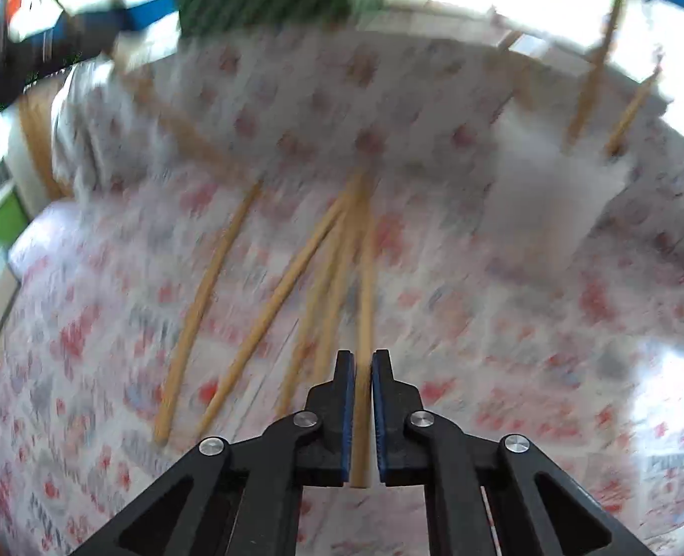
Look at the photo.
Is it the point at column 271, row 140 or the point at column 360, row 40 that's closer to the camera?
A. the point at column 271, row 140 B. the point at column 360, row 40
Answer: B
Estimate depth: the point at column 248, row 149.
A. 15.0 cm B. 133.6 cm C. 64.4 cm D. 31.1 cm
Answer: D
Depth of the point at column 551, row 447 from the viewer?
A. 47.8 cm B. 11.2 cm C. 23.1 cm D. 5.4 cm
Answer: B
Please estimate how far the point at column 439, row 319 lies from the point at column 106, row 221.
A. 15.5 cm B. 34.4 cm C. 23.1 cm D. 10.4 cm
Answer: B
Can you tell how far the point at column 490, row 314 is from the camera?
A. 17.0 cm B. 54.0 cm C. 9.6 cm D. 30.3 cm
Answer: A
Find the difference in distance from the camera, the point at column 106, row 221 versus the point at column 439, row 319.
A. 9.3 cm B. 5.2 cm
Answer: A
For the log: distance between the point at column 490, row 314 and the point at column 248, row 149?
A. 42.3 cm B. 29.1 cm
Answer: B
